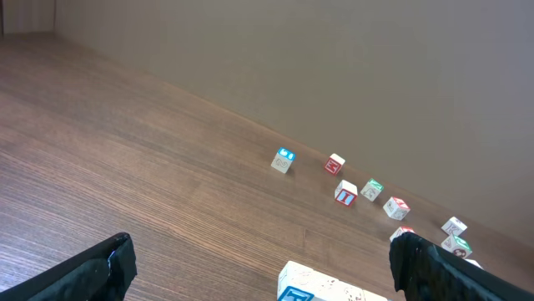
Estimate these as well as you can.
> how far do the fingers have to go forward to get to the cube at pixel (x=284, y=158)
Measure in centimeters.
35.7 cm.
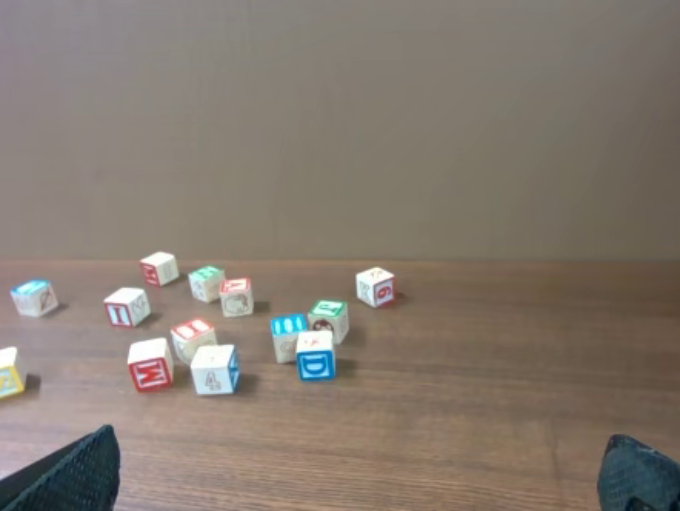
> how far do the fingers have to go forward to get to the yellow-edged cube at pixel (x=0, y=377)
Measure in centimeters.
27.2 cm.
